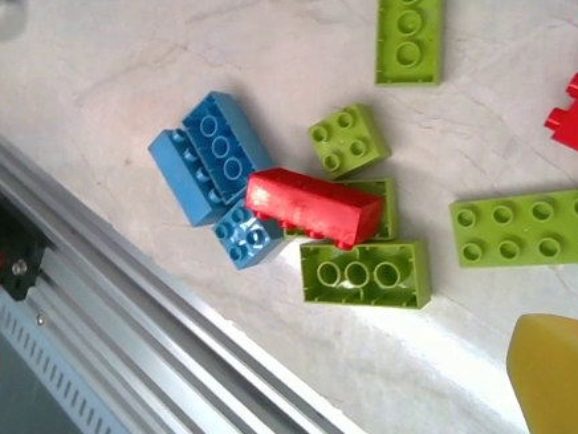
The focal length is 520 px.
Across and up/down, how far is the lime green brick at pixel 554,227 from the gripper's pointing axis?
5.3 inches to the right, then 2.3 inches down
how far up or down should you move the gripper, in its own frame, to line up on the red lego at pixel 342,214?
2.5 inches down
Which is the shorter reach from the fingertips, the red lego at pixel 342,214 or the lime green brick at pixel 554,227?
the red lego
